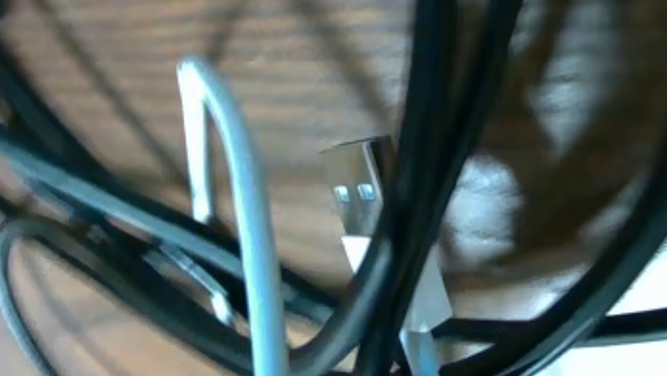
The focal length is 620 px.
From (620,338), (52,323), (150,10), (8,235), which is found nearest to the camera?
(620,338)

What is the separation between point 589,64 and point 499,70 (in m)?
0.013

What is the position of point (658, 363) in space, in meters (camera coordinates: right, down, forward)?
(0.056, 0.030, 0.099)

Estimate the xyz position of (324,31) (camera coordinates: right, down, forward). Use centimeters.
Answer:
(-0.1, -2.5, 10.3)

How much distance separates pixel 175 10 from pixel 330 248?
2.06 inches

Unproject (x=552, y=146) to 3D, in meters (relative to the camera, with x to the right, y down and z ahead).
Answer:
(0.033, -0.006, 0.091)

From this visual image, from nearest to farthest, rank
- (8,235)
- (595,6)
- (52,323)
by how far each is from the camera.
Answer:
(595,6) < (8,235) < (52,323)

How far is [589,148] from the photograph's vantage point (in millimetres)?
88

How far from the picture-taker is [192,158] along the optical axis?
0.443 ft

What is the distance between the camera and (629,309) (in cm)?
9.8

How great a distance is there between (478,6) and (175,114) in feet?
0.225

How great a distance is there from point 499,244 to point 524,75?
0.102 feet

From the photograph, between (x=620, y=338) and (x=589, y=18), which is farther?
(x=620, y=338)

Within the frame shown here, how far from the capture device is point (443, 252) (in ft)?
0.370

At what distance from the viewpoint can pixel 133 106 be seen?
0.448 feet

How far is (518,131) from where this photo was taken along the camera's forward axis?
9.3cm

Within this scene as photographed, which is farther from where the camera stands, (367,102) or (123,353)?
(123,353)

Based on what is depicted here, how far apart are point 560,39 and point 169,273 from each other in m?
0.108

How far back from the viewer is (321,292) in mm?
134

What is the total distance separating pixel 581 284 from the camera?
0.098 meters

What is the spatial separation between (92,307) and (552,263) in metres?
0.142

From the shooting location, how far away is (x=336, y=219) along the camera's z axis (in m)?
0.122

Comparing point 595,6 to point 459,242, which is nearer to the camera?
point 595,6
